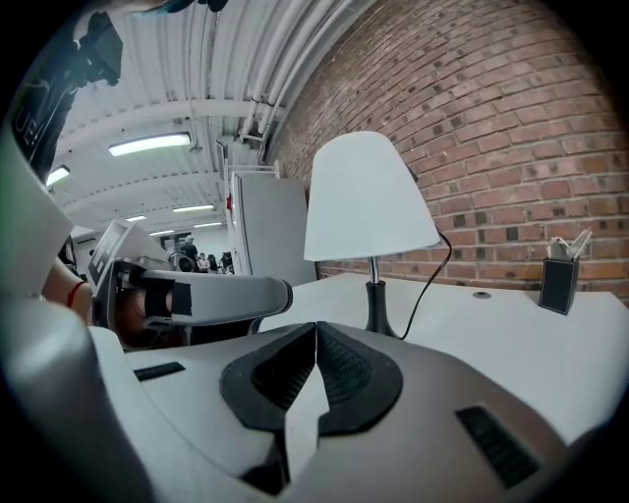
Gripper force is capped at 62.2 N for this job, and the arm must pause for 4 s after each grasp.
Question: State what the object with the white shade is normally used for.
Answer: It is normally used to light up a desk or room.

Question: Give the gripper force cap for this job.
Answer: 62.2 N

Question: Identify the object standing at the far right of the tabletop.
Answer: It is a dark pen holder with a few items sticking out of it.

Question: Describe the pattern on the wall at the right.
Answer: The wall has rows of reddish-brown bricks with some darker ones scattered among them.

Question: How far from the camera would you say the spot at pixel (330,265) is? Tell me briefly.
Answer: The z-distance from the camera to the spot at pixel (330,265) is 1123 millimetres.

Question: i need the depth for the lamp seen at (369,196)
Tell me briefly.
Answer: In this image, the depth of the lamp seen at (369,196) is roughly 156 millimetres.

